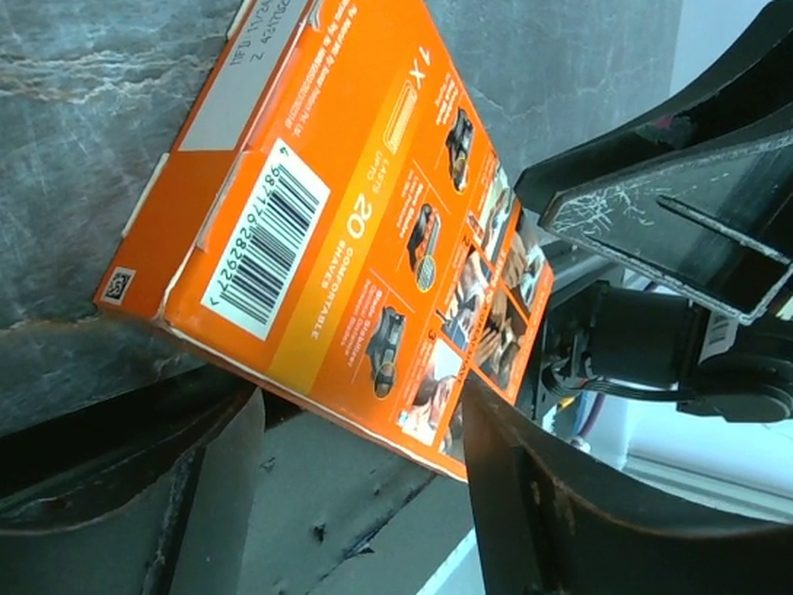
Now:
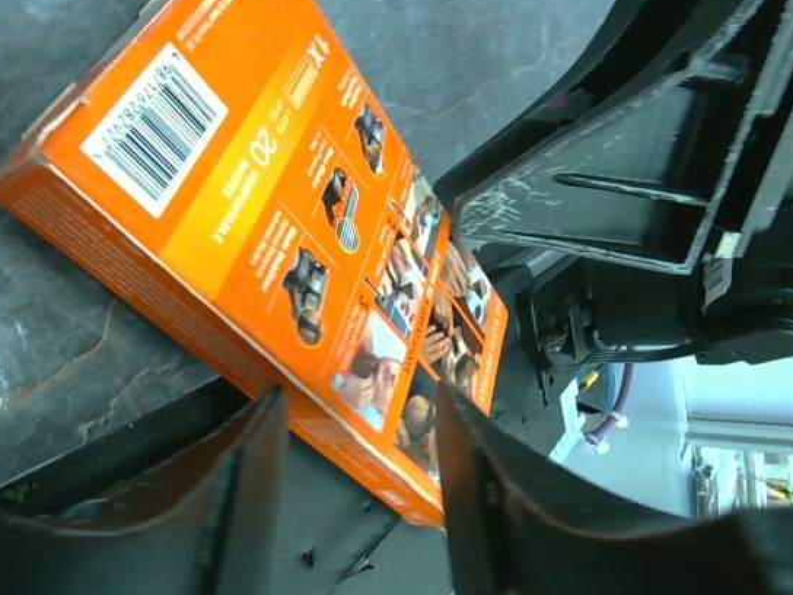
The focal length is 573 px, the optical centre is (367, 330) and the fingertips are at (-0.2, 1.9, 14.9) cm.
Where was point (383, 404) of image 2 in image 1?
[436, 419]
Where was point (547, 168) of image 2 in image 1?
[653, 187]
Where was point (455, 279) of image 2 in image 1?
[514, 269]
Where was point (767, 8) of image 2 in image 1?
out of view
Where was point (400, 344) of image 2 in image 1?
[457, 360]
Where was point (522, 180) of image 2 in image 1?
[627, 192]
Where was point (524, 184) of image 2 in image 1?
[626, 196]
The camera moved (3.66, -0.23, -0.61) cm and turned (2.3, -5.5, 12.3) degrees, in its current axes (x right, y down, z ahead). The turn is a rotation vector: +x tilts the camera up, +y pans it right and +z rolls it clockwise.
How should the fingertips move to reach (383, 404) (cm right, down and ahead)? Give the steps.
Match in image 1: (436, 419)
Lens distortion: small
Corrected for the turn = (436, 419) rotated by (-2.3, 5.5, -12.3) degrees = (513, 421)
Shift in x = 513 - 383 = 130 px
Pixels from centre = 513 - 367 = 146 px
Depth = (focal length * move right - pixels from centre * move ahead) / shift = (573 * 3.66 - 146 * (-0.61)) / 130 = (2097.18 - (-89.06)) / 130 = 2186.24 / 130 = 16.8 cm
Right of the camera = (x - centre x) * depth / focal length = (383 - 367) * 16.8 / 573 = 0.5 cm
Down from the camera = (y - centre y) * depth / focal length = (404 - 330) * 16.8 / 573 = 2.2 cm
Offset = (right, down, depth) - fingertips = (0.5, 2.2, 16.8) - (-0.2, 1.9, 14.9) = (0.7, 0.3, 1.9) cm
Between the fingers? maybe
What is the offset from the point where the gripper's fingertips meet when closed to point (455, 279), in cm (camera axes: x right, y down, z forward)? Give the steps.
Match in image 1: (514, 269)
Lens distortion: small
Corrected for the turn = (514, 269) rotated by (-2.3, 5.5, -12.3) degrees = (559, 254)
Shift in x = 559 - 455 = 104 px
Pixels from centre = 559 - 367 = 192 px
Depth = (focal length * move right - pixels from centre * move ahead) / shift = (573 * 3.66 - 192 * (-0.61)) / 104 = (2097.18 - (-117.12)) / 104 = 2214.3 / 104 = 21.3 cm
Right of the camera = (x - centre x) * depth / focal length = (455 - 367) * 21.3 / 573 = 3.3 cm
Down from the camera = (y - centre y) * depth / focal length = (279 - 330) * 21.3 / 573 = -1.9 cm
Offset = (right, down, depth) - fingertips = (3.3, -1.9, 21.3) - (-0.2, 1.9, 14.9) = (3.5, -3.8, 6.4) cm
Between the fingers? no
